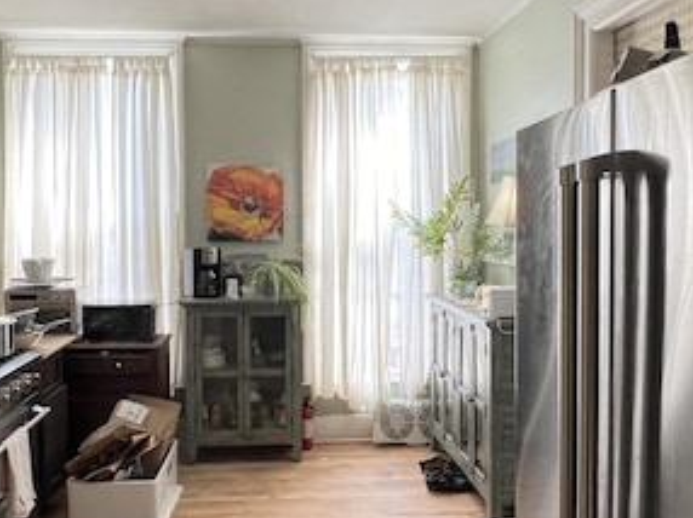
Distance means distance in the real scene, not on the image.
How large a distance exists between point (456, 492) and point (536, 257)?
2539 millimetres

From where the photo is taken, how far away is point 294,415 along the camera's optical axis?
13.3 ft

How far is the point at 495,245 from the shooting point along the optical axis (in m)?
3.74

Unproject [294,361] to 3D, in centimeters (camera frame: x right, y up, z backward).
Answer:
(-34, -63, -403)

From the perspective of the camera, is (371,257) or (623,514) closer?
(623,514)

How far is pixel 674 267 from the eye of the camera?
99cm

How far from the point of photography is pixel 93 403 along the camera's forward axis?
3.65 m

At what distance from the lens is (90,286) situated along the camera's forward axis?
4.14m

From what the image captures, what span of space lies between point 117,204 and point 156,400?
1.36 metres

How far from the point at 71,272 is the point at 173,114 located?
3.98 feet

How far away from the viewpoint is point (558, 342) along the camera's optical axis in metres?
1.29

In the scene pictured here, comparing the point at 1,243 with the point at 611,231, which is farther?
the point at 1,243

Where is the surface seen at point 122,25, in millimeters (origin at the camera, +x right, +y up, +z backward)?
(-1369, 1417, -3842)

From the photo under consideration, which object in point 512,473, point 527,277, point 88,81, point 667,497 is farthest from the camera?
point 88,81

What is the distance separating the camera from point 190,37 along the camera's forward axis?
409 cm

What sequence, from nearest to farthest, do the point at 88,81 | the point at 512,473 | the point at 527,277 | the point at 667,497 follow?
the point at 667,497 < the point at 527,277 < the point at 512,473 < the point at 88,81

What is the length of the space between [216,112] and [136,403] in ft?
6.31

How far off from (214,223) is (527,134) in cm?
295

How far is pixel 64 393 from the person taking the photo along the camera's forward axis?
3.49 m

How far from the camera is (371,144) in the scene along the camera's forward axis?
4.32 metres

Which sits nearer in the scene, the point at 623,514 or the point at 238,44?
the point at 623,514

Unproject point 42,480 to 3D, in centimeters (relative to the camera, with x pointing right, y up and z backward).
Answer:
(-152, -110, -317)

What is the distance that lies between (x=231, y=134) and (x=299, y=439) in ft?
6.58
